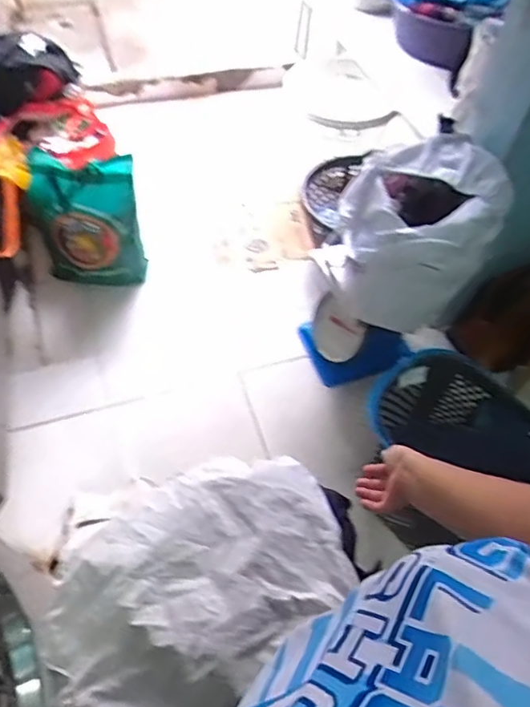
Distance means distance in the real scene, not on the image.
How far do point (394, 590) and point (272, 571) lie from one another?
60.6cm

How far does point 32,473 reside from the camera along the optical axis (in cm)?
149.0

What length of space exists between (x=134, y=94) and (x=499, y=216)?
1.75m

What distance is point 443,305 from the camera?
1.41 meters

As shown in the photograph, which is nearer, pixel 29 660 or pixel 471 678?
pixel 471 678

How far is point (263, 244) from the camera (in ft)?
6.80

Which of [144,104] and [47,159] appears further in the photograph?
[144,104]

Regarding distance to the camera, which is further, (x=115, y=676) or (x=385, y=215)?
(x=385, y=215)

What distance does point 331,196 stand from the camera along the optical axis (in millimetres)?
2019

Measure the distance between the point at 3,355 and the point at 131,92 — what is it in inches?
57.67

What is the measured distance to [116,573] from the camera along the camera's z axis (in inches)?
35.65

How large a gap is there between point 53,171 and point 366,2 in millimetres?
1268

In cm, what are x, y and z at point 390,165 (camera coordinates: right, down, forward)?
(30.9, -46.5, 140.0)

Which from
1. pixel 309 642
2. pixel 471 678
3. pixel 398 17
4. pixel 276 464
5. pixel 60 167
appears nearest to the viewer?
pixel 471 678

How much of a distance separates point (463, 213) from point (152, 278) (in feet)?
3.51

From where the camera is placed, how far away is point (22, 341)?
5.585 feet

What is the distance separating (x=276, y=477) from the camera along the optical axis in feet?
3.27

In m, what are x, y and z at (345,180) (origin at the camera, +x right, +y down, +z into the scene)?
(0.291, -0.621, 2.036)

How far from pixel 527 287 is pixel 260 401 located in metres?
0.80

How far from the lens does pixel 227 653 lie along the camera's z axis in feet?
2.68

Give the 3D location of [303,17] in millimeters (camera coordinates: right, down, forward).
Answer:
(173, -1508, 2539)

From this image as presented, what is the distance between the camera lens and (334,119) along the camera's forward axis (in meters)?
2.00

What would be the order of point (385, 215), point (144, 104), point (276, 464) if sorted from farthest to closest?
point (144, 104) > point (385, 215) > point (276, 464)
